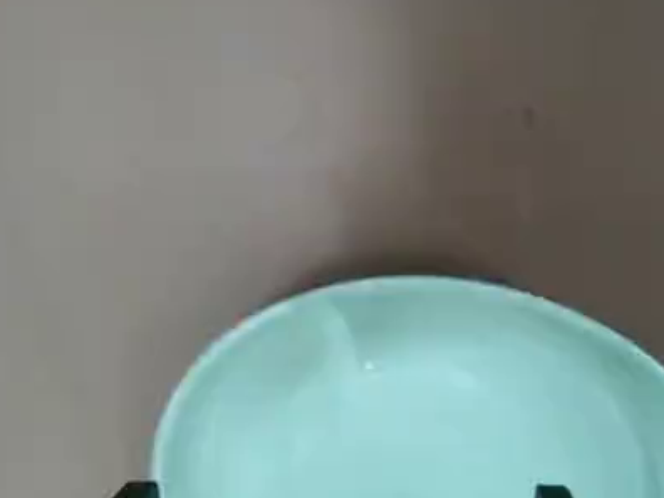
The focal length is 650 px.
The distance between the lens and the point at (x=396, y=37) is 18 cm.
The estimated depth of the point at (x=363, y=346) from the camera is 21 cm.
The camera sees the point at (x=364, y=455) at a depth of 23 cm.
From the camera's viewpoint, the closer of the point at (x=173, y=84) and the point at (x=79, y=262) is the point at (x=173, y=84).
